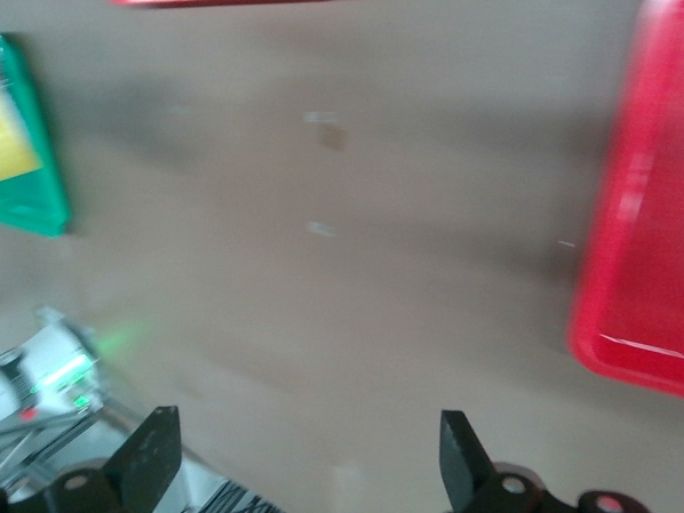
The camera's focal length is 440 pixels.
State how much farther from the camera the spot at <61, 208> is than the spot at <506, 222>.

35 centimetres

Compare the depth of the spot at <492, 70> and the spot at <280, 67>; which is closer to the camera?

the spot at <492, 70>

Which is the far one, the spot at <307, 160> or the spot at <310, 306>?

the spot at <310, 306>

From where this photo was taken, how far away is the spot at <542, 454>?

51 centimetres

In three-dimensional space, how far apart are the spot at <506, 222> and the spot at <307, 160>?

23 centimetres

